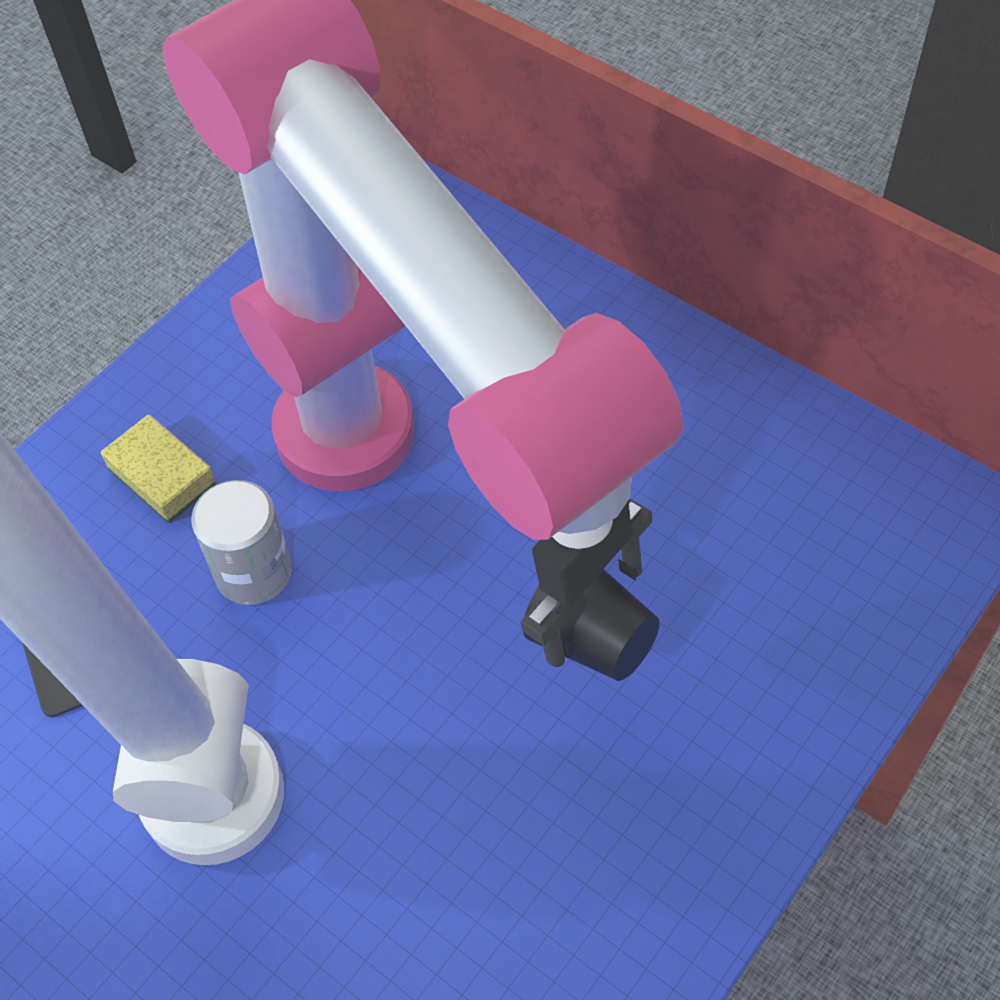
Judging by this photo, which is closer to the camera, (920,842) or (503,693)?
(503,693)

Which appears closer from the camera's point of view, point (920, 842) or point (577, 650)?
point (577, 650)

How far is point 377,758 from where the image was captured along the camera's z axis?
1274 mm

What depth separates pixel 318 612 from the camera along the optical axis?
4.442 feet

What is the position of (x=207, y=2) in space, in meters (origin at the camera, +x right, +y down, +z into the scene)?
(-0.649, -1.103, 3.195)

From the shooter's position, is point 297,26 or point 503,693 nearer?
point 297,26

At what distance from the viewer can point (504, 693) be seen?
4.275 ft

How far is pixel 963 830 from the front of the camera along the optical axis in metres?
2.140

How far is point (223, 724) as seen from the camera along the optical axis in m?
1.131

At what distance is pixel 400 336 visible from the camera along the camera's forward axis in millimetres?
1526

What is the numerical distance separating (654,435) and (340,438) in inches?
20.40

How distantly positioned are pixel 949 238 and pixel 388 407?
550mm

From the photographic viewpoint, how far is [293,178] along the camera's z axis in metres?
1.013

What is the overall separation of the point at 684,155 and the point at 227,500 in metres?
0.539

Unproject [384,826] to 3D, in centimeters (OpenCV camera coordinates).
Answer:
(-9.9, 28.1, 124.1)

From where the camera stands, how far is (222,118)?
1017 mm

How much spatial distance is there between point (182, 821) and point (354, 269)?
1.575 feet

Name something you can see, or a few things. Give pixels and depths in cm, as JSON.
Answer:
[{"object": "can", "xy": [242, 542], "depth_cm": 127.0}, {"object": "sponge", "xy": [158, 468], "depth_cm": 140.7}]
